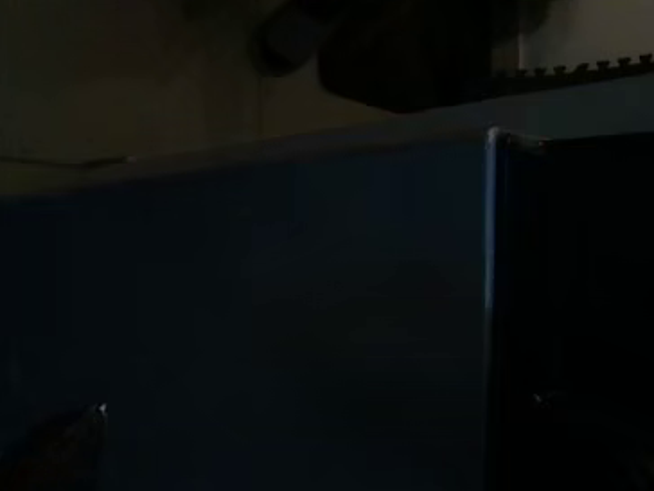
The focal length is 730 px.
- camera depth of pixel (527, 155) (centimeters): 13.1
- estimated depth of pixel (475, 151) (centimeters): 12.7
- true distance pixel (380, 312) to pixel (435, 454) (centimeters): 2.7
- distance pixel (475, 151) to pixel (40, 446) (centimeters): 8.4
